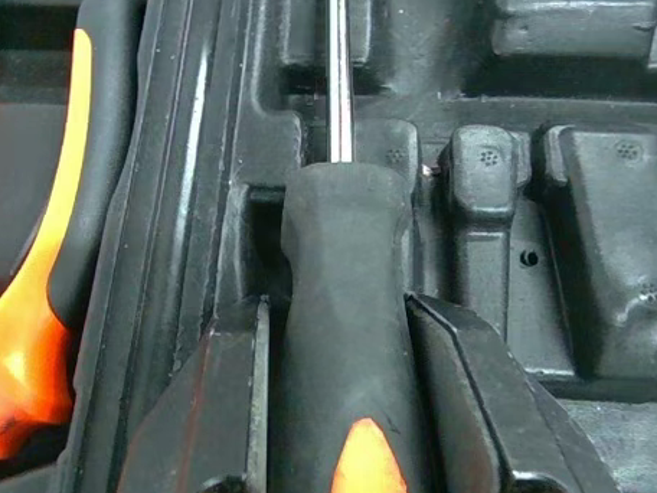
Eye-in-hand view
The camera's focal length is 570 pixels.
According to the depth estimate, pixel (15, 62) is 0.130 metres from the camera.
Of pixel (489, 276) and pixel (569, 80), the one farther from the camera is pixel (569, 80).
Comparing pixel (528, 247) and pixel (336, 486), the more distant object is pixel (528, 247).
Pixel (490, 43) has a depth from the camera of 0.127 metres.
